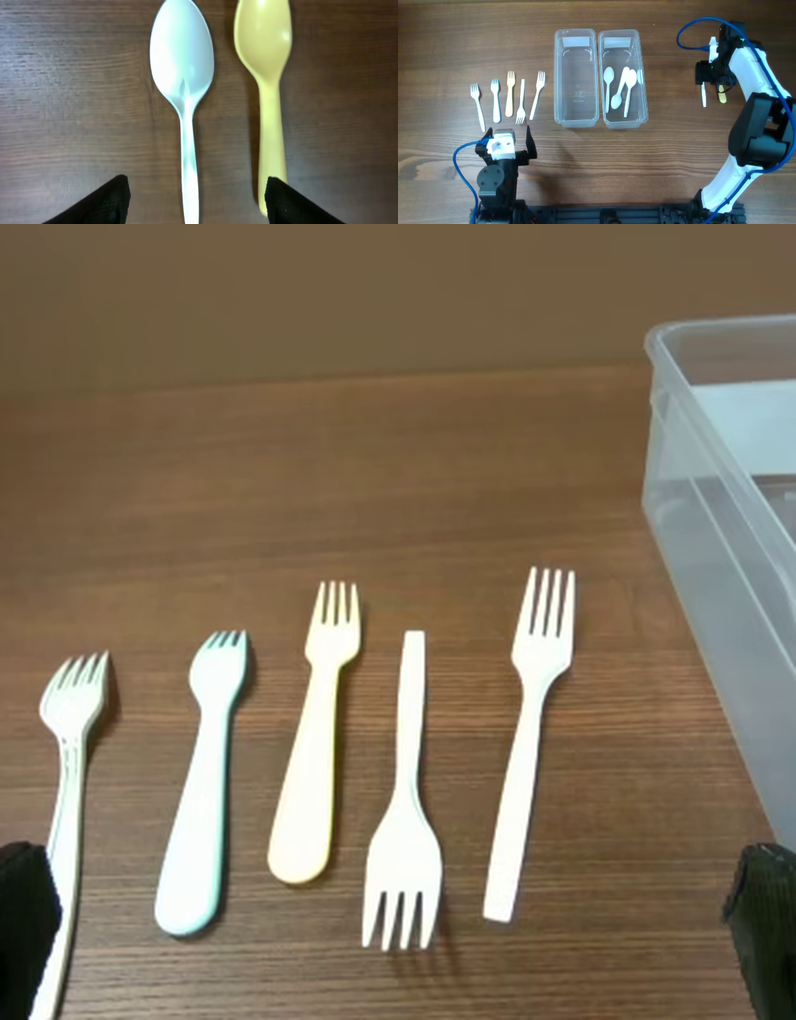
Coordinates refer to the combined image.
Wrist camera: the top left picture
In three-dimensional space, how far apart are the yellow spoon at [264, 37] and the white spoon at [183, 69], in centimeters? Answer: 4.9cm
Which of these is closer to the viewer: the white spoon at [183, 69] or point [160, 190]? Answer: the white spoon at [183, 69]
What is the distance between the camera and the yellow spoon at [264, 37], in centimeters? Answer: 11.2cm
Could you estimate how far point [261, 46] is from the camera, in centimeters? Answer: 11.3cm
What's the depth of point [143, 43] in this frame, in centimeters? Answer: 11.9cm
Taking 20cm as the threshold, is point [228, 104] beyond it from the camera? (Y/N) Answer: N
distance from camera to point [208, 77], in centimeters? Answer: 12.0cm
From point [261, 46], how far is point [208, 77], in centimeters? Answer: 3.4cm
